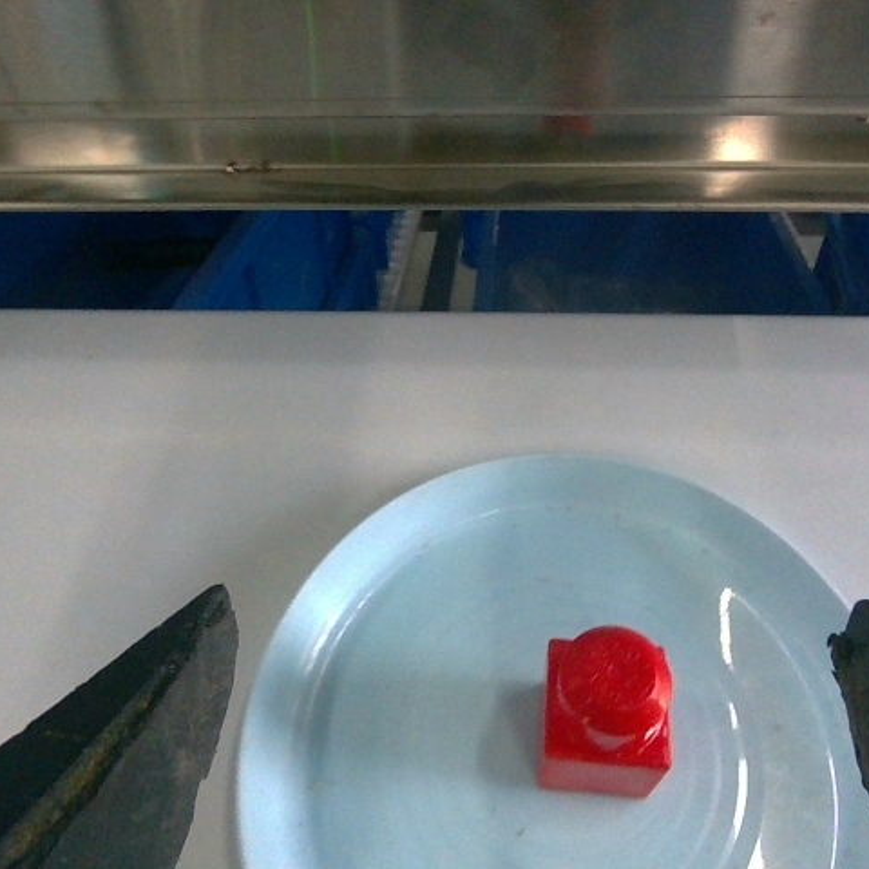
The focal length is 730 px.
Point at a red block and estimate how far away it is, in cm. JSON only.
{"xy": [609, 678], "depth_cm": 17.6}
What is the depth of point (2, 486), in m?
0.29
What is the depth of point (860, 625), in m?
0.09
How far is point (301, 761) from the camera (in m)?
0.21
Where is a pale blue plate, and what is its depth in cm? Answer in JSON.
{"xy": [391, 734], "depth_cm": 22.0}
